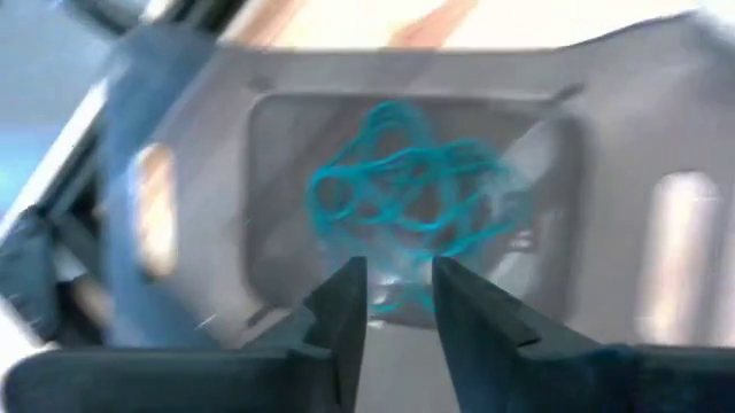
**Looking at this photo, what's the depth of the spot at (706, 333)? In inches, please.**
6.8 inches

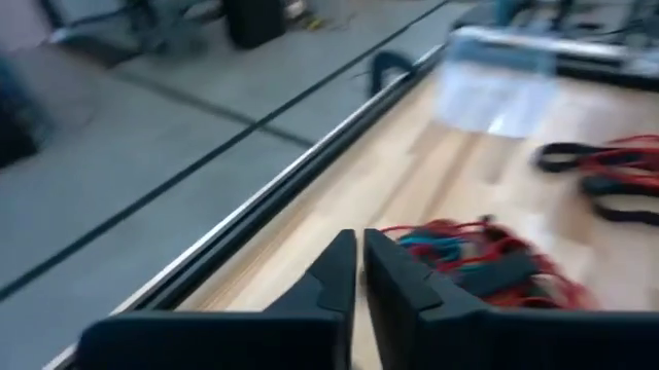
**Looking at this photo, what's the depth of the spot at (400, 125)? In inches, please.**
18.7 inches

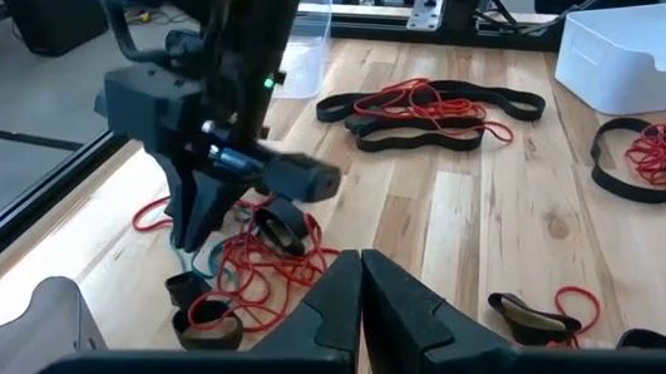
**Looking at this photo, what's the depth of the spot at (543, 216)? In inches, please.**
14.4 inches

